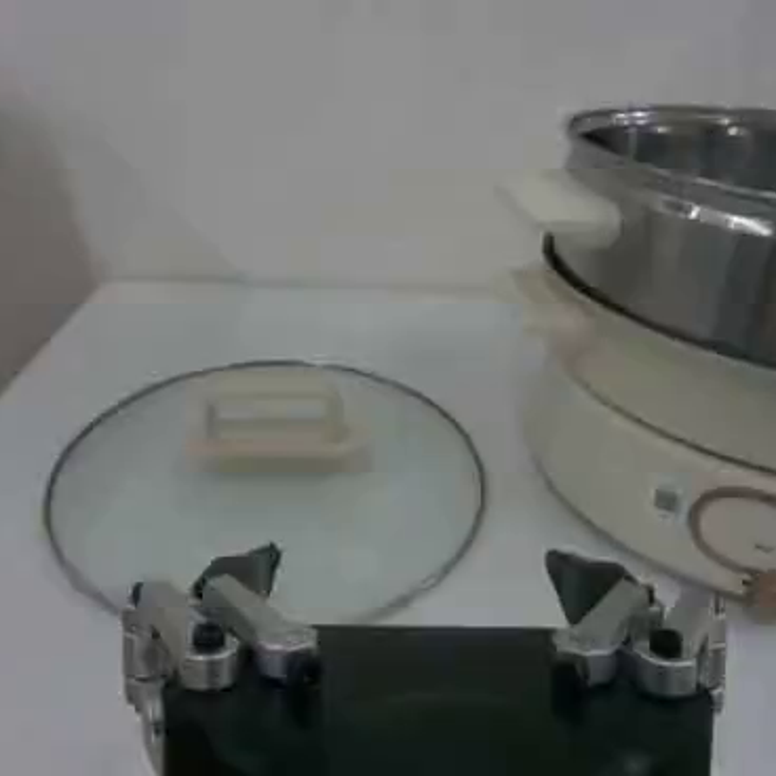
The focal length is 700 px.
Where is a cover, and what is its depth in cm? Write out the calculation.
Location: (264, 483)
Endpoints: (54, 471), (484, 507)
Size in the image = sqrt((484 - 54)**2 + (507 - 471)**2) = 432 px
True size ~ 28.8 cm
Depth = focal length * true size / size in the image = 700 * 28.8 / 432 = 46.7 cm
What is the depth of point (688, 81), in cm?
63.8
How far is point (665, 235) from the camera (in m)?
0.319
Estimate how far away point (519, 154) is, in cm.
67.8
